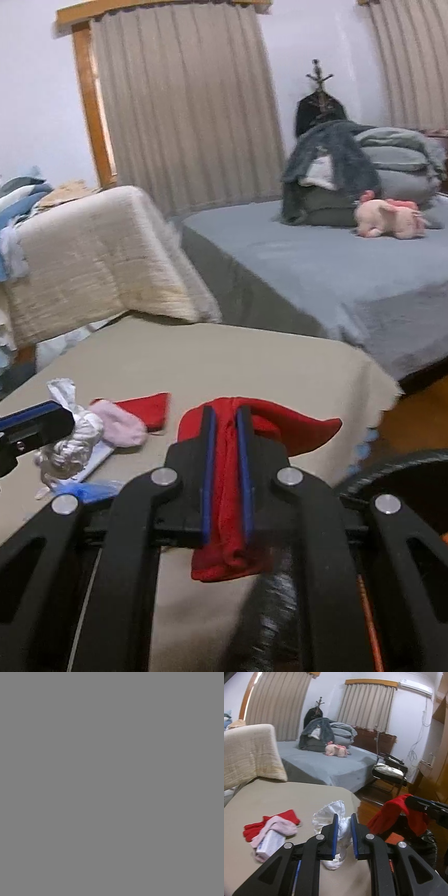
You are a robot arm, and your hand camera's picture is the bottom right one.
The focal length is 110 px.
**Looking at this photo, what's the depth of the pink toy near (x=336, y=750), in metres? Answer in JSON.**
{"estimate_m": 1.305}

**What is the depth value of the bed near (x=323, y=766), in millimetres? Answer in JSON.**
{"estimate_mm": 894}

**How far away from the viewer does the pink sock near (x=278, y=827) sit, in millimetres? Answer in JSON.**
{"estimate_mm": 221}

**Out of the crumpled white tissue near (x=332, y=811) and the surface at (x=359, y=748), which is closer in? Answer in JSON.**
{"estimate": "crumpled white tissue near (x=332, y=811)"}

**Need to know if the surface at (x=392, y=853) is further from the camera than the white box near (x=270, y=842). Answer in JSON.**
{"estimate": false}

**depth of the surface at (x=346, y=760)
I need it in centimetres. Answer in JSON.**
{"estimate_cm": 125.3}

